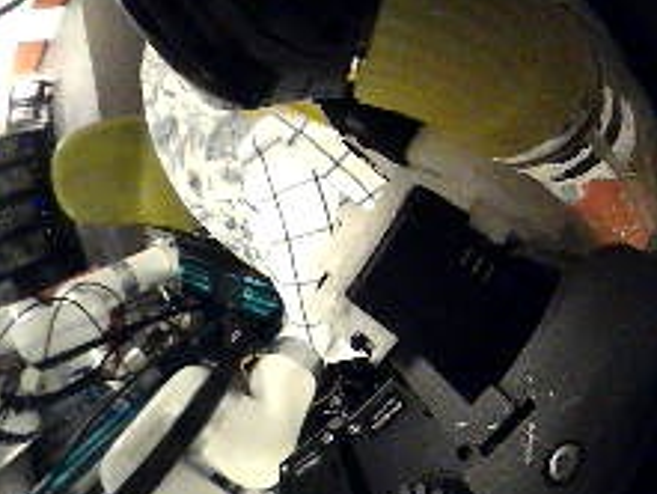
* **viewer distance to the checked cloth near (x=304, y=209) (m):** 0.265
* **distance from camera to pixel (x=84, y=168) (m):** 0.508
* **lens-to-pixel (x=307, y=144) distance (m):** 0.242
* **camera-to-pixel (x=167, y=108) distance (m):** 0.333
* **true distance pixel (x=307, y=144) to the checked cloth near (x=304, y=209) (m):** 0.074
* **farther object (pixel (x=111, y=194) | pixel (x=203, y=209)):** pixel (x=111, y=194)
